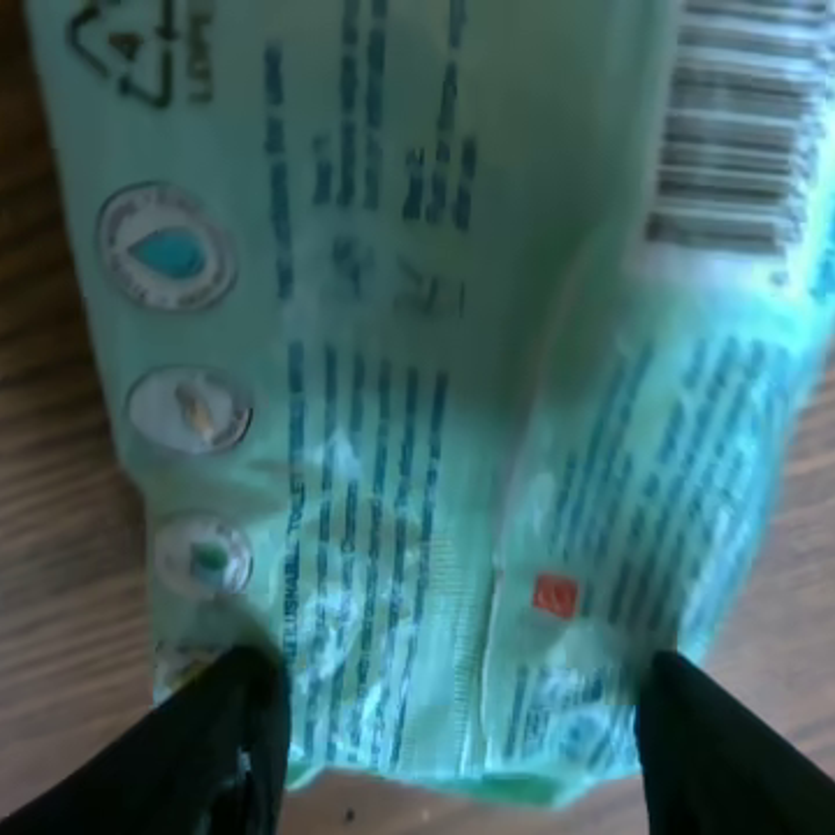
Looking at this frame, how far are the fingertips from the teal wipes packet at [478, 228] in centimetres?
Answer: 5.8
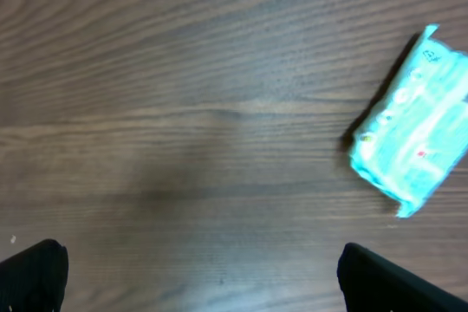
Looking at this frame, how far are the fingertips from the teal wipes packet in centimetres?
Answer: 19.8
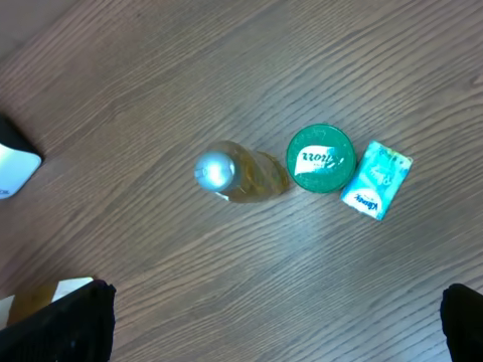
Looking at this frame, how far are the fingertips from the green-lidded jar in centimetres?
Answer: 21.2
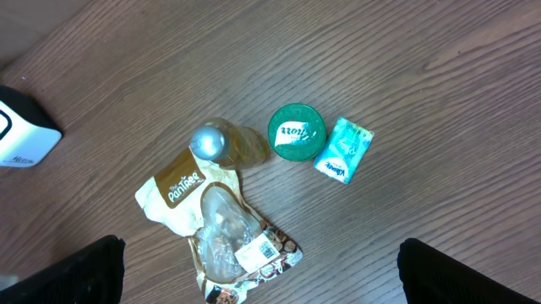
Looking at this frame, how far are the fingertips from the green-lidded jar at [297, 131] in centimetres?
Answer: 21.4
